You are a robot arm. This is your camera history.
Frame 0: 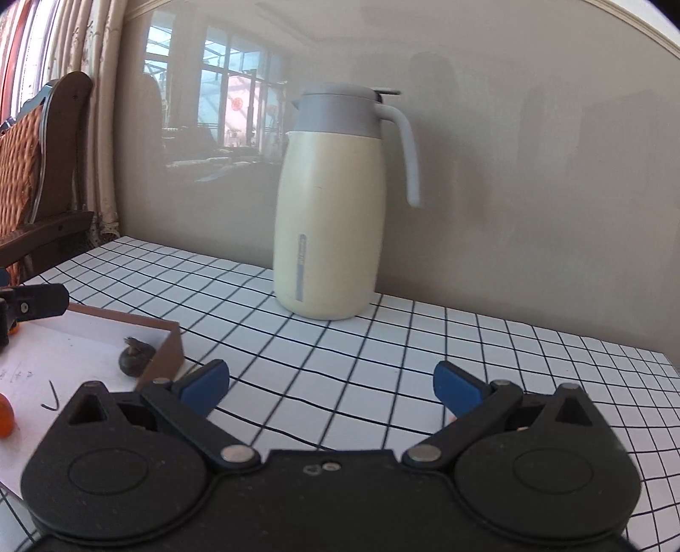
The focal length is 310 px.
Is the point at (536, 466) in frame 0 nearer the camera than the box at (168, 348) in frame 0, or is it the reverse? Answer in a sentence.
The nearer one is the point at (536, 466) in frame 0.

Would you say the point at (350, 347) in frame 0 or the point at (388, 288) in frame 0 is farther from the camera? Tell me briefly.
Farther: the point at (388, 288) in frame 0

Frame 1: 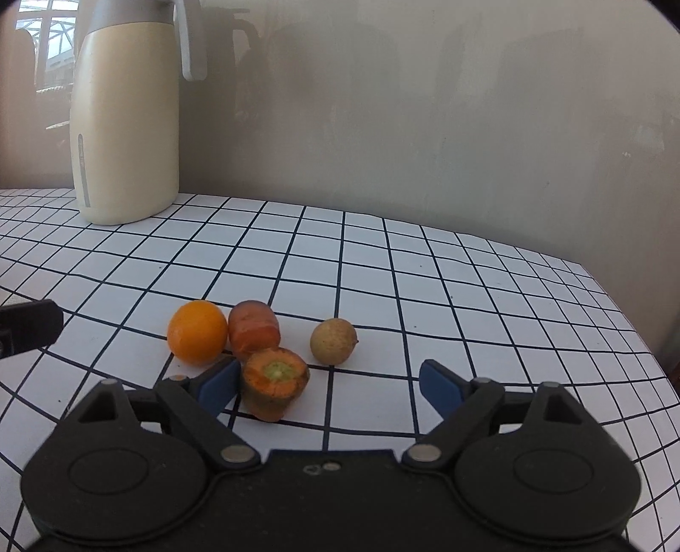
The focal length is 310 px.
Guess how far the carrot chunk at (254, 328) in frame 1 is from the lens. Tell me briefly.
Maybe 16 centimetres.

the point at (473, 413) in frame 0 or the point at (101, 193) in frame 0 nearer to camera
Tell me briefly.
The point at (473, 413) in frame 0, it seems.

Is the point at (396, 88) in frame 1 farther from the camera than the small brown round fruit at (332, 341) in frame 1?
yes

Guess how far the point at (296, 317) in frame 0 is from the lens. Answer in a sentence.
The point at (296, 317) in frame 0 sits about 39 centimetres away.

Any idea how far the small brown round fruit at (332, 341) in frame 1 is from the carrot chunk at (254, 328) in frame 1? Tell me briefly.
Close to 4 centimetres.

